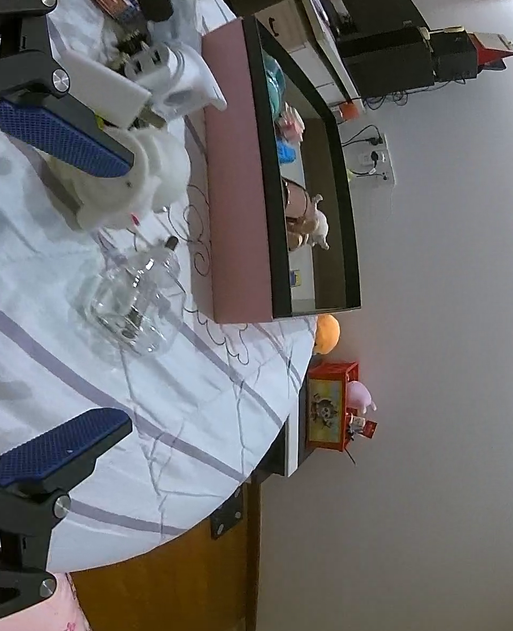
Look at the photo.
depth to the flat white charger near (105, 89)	4.4 in
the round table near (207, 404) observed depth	8.8 in
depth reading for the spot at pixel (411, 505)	48.4 in
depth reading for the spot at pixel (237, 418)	10.0 in
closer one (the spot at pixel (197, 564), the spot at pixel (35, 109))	the spot at pixel (35, 109)
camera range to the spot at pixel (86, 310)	5.6 in
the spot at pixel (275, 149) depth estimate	8.3 in
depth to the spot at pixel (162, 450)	7.2 in
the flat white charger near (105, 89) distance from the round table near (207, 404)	7.9 in
